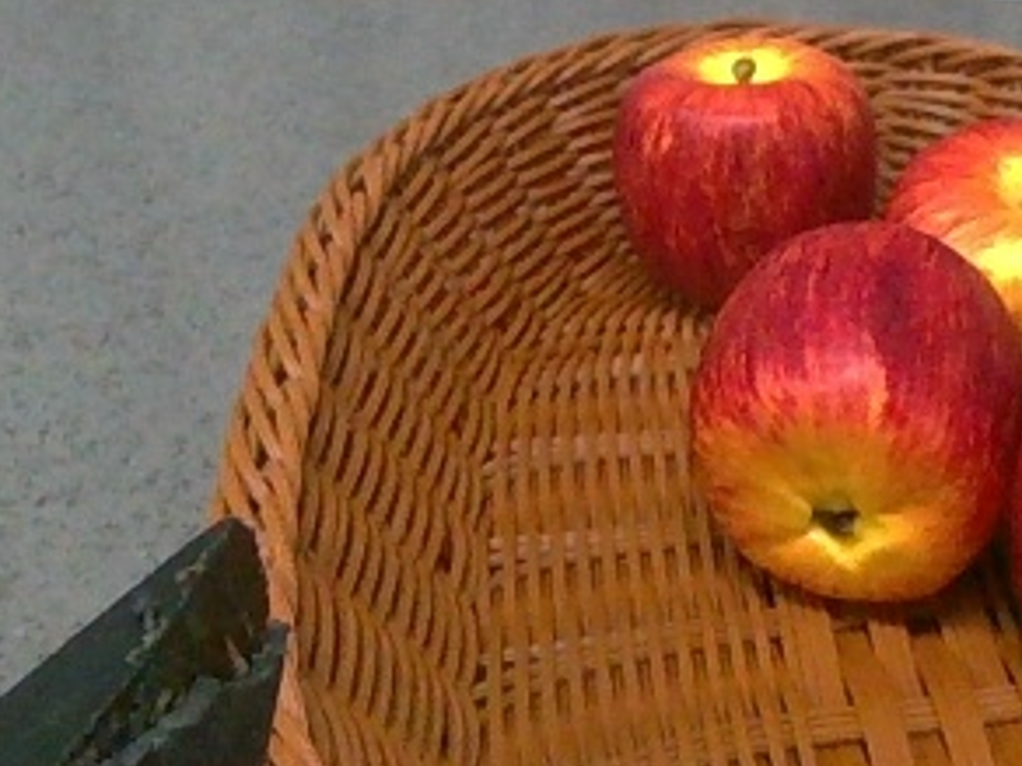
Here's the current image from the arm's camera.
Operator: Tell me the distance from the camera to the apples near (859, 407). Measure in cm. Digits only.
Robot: 25.7
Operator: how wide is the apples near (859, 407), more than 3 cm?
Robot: yes
